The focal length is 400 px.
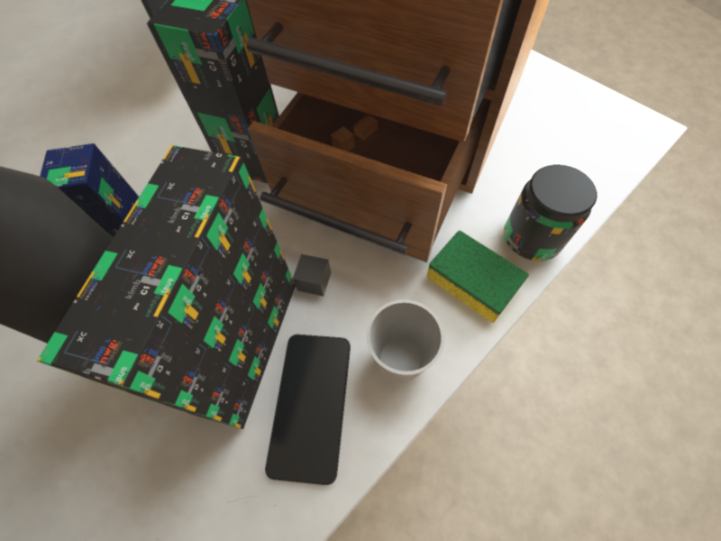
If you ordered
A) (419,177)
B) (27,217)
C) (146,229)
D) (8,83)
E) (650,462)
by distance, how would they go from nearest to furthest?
1. (27,217)
2. (146,229)
3. (419,177)
4. (8,83)
5. (650,462)

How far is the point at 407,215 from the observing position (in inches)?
15.83

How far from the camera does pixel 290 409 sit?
400 mm

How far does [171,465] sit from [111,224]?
0.236 metres

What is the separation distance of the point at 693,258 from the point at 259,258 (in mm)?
1778

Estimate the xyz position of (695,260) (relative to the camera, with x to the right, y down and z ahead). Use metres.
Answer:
(1.258, -0.039, 1.511)

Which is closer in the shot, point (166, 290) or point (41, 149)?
point (166, 290)

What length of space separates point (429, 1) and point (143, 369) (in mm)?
294

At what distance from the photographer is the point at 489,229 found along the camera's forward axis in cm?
49.7

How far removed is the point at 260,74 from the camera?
0.448 m

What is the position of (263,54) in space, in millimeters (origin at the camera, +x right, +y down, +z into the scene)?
(-79, -176, 328)

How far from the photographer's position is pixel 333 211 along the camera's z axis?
460 millimetres

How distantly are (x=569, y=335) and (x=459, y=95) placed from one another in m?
1.307

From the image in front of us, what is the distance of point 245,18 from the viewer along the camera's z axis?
0.397 m

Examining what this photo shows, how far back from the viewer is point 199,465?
38.7cm

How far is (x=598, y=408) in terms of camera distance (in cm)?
128.4

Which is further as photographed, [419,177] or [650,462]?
[650,462]

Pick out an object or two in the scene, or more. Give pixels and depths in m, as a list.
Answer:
- block [365, 127]: 0.546 m
- sponge [476, 275]: 0.434 m
- cup [405, 339]: 0.432 m
- jar [550, 211]: 0.396 m
